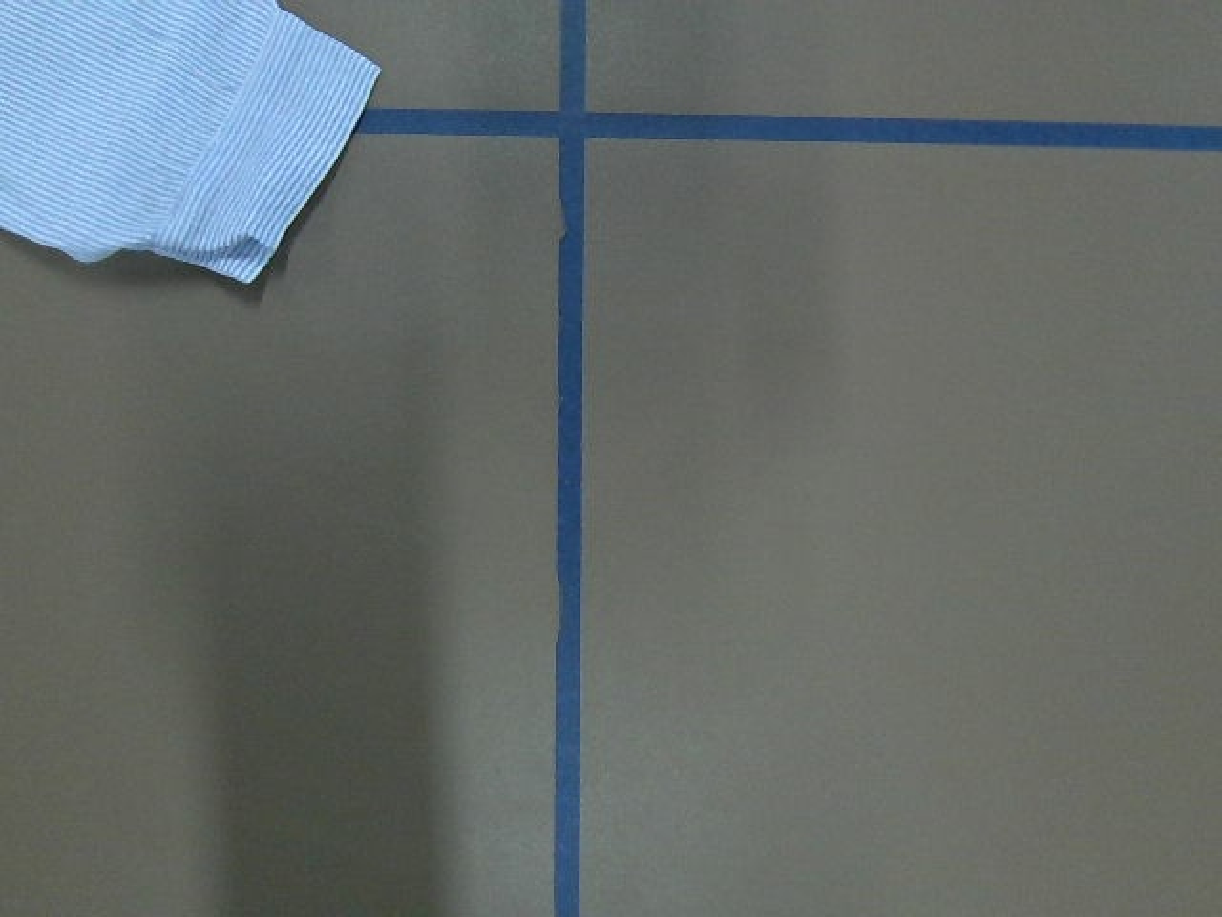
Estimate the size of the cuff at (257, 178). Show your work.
Actual size ≈ 10.1 cm
Endpoints: (209, 269), (331, 39)
Size in pixels = sqrt((331 - 209)^2 + (269 - 39)^2) = 260 px
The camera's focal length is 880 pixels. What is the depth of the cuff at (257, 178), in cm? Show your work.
Distance = focal length * actual size / size in pixels = 880 * 10.1 / 260 = 34.2 cm
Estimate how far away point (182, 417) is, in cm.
34.6
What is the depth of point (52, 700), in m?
0.34
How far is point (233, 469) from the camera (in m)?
0.35
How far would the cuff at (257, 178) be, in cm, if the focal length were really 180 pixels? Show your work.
Distance = focal length * actual size / size in pixels = 180 * 10.1 / 260 = 7.0 cm
